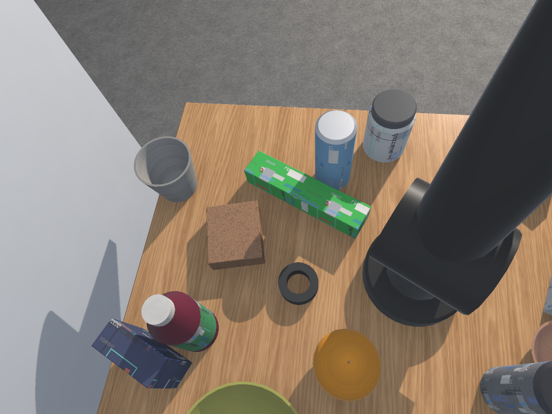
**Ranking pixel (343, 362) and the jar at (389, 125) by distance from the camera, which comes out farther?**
jar at (389, 125)

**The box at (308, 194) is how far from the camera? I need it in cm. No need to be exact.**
55

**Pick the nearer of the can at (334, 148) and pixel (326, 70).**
can at (334, 148)

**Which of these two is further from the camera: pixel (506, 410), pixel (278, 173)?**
pixel (278, 173)

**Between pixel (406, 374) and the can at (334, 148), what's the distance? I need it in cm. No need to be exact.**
29

